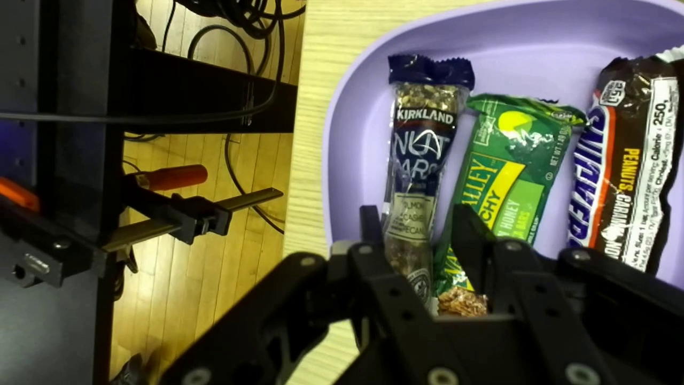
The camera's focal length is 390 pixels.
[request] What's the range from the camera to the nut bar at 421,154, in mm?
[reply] 195 mm.
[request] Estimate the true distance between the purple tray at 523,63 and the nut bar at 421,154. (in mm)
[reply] About 68 mm, straight-line.
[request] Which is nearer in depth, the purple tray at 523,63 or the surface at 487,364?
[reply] The surface at 487,364 is closer to the camera.
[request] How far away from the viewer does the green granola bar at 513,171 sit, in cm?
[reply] That's 18.3 cm.
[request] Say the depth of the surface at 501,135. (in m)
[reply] 0.183 m, roughly.
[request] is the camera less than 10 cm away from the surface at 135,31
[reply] No.
